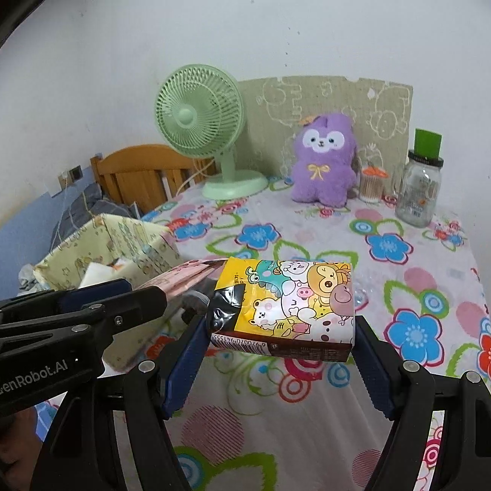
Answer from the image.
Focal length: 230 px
A gripper closing on the yellow cartoon-printed tissue pack needs an opening of about 2.0 inches.
Of the yellow cartoon-printed tissue pack and the green desk fan, the more distant from the viewpoint is the green desk fan.
The depth of the purple plush toy is 17.2 inches.
